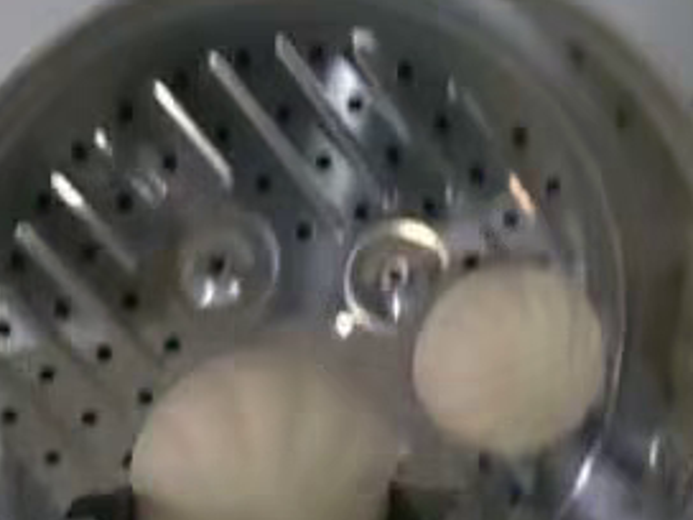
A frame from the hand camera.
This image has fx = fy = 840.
Report the depth value at pixel (291, 332). Use m. Digits only.
=> 0.346
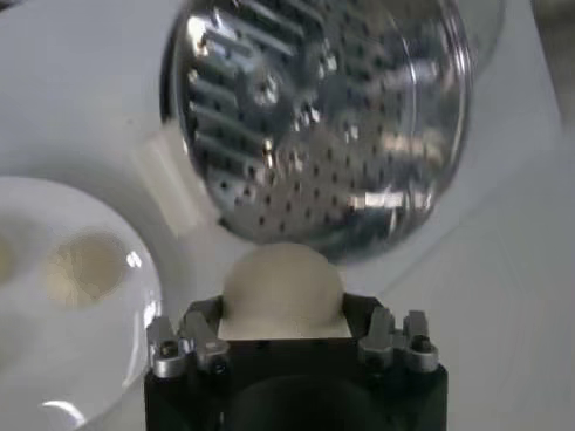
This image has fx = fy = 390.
Report the depth value at the plate @ (120, 350). Use m. Digits only.
=> 0.490
